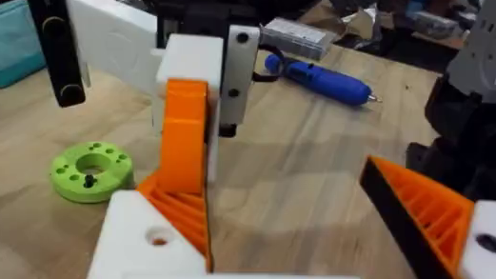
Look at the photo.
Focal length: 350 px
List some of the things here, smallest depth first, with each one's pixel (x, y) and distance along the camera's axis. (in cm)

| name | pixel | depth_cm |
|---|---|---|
| green plastic ring | [89, 171] | 40.6 |
| blue screwdriver | [347, 89] | 60.9 |

